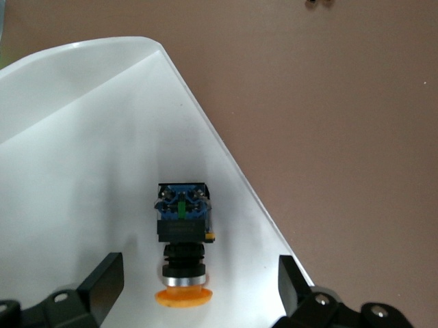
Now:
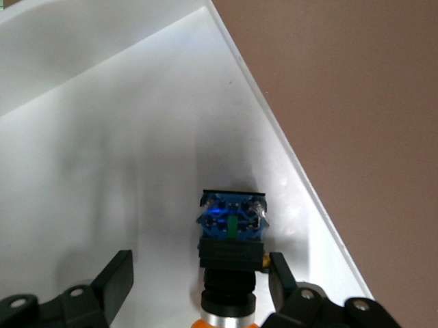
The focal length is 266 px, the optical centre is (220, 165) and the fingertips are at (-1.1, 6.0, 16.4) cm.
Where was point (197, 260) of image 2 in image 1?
[157, 237]
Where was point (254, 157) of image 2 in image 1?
[201, 159]
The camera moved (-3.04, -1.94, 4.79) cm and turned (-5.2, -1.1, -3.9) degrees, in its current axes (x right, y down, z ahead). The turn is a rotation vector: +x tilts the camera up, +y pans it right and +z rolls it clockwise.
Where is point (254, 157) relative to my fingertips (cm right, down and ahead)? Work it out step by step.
Match in image 1: (201, 159)
Lens distortion: small
With the camera's turn undone = (201, 159) rotated by (5.2, 1.1, 3.9) degrees = (207, 134)
Shift in x = 207 - 254 = -47 px
Pixels from centre = 207 - 220 = -13 px
Depth = (focal length * move right - pixels from centre * move ahead) / shift = (266 * (-3.04) - (-13) * 4.79) / (-47) = (-808.64 - (-62.27)) / (-47) = -746.37 / (-47) = 15.9 cm
Right of the camera = (x - centre x) * depth / focal length = (254 - 220) * 15.9 / 266 = 2.0 cm
Down from the camera = (y - centre y) * depth / focal length = (157 - 165) * 15.9 / 266 = -0.5 cm
Offset = (right, down, depth) - fingertips = (2.0, -0.5, 15.9) - (-1.1, 6.0, 16.4) = (3.1, -6.5, -0.5) cm
Between the fingers? no
